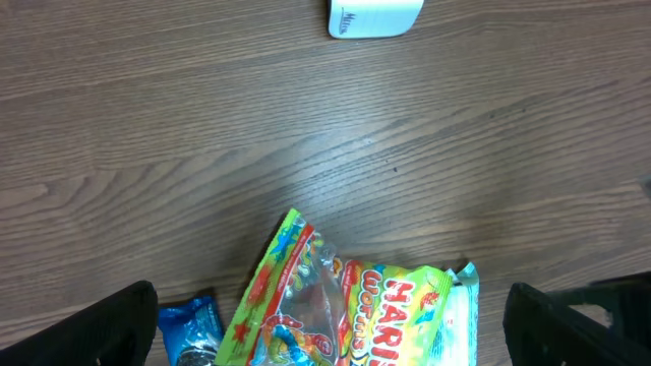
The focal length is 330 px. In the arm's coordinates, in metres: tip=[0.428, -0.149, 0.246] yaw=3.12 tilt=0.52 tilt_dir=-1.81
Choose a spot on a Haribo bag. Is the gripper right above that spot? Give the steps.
Haribo bag: pixel (331, 311)
Going straight down, the gripper lands at: (297, 229)
Gap right in the picture ≈ 0.033 m
Gap up in the picture ≈ -0.077 m
Picture right, in the arm's axes = (cos(yaw), sin(yaw)) = (cos(3.12), sin(3.12)) = (-1.000, 0.022)
Picture up, in the arm's axes = (-sin(yaw), cos(yaw)) = (-0.022, -1.000)
Move = gap right × picture right + gap up × picture up = 0.033 × (-1.000, 0.022) + (-0.077) × (-0.022, -1.000) = (-0.031, 0.078) m
Goal = tip + move = (0.428, -0.149) + (-0.031, 0.078) = (0.397, -0.071) m
Distance to move = √((-0.031)² + 0.078²) = 0.084 m
Lined up (within 0.02 m)? 0.084 ≥ 0.02, so no
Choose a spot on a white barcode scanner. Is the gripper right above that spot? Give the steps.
White barcode scanner: pixel (362, 18)
Going straight down, the gripper lands at: (297, 229)
Gap right in the picture ≈ 0.060 m
Gap up in the picture ≈ 0.206 m
Picture right, in the arm's axes = (cos(yaw), sin(yaw)) = (cos(3.12), sin(3.12)) = (-1.000, 0.022)
Picture up, in the arm's axes = (-sin(yaw), cos(yaw)) = (-0.022, -1.000)
Move = gap right × picture right + gap up × picture up = 0.060 × (-1.000, 0.022) + 0.206 × (-0.022, -1.000) = (-0.065, -0.205) m
Goal = tip + move = (0.428, -0.149) + (-0.065, -0.205) = (0.363, -0.354) m
Distance to move = √((-0.065)² + (-0.205)²) = 0.215 m
Lined up (within 0.02 m)? 0.215 ≥ 0.02, so no
